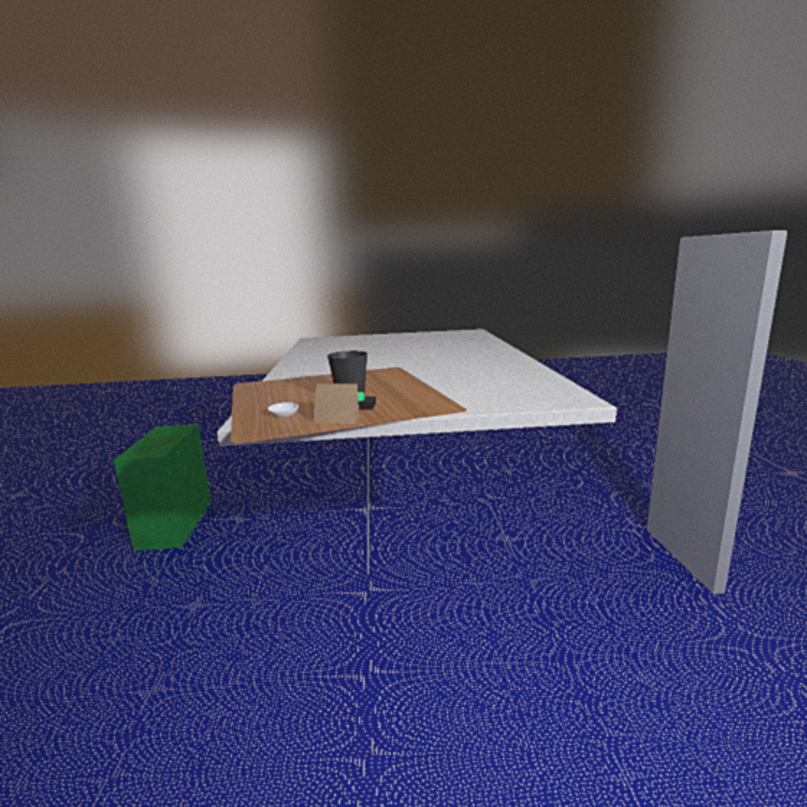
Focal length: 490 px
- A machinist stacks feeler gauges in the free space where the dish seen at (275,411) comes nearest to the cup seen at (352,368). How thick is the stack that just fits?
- Approximately 0.096 m.
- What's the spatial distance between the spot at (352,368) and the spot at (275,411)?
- Approximately 0.175 m.
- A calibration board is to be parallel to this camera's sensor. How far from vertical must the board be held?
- Approximately 16 deg.
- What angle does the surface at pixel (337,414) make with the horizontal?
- Approximately 63 deg.
